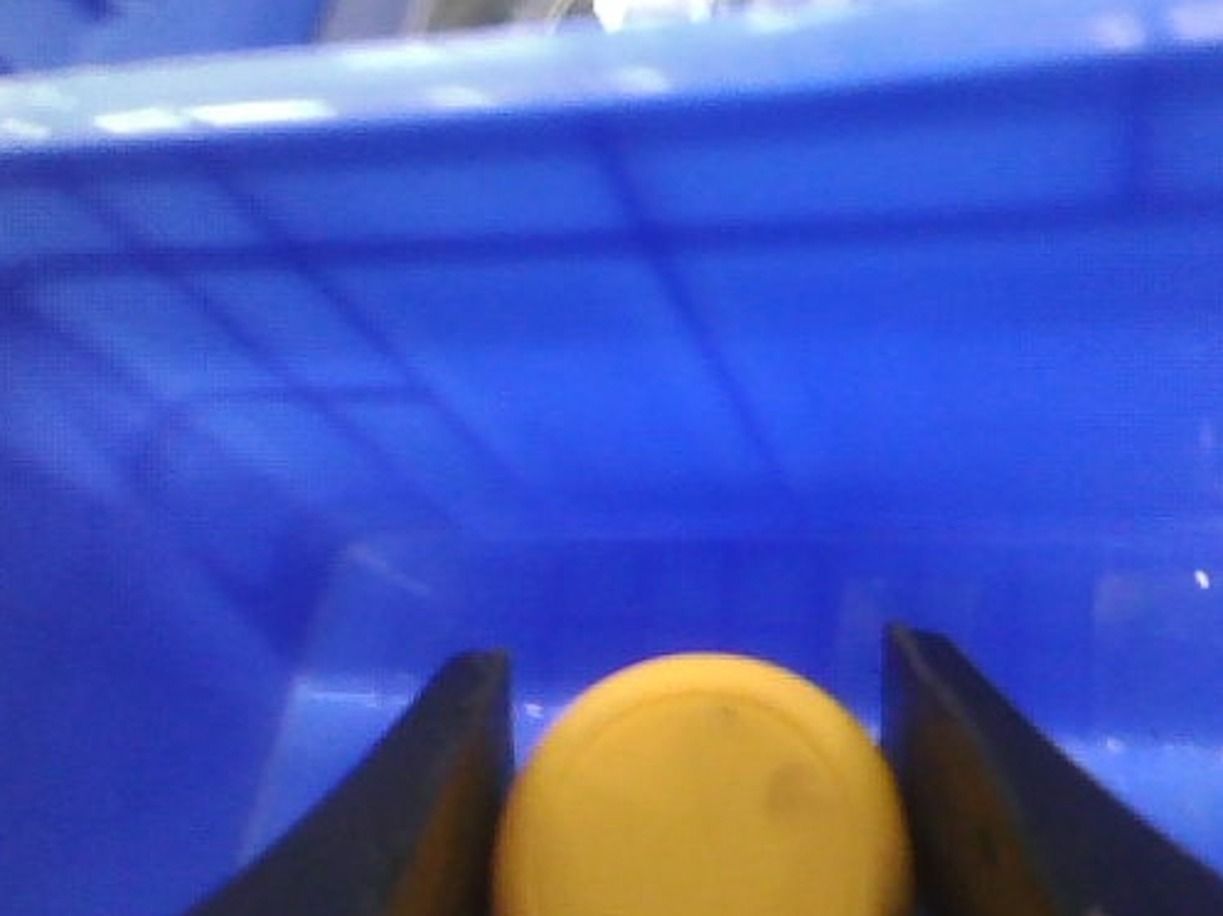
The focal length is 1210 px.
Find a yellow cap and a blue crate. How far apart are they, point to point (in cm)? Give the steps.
Yellow cap: at (707, 860), depth ≈ 9.3 cm
Blue crate: at (1017, 313), depth ≈ 19.4 cm
Offset in the image plane ≈ 7.2 cm
Depth offset = 19.4 - 9.3 = 10.1 cm
Straight-line distance = sqrt(offset in the image plane^2 + depth offset^2) = sqrt(7.2^2 + 10.1^2) = 12.4 cm
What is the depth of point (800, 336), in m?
0.209
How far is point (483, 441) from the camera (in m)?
0.265
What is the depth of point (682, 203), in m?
0.179
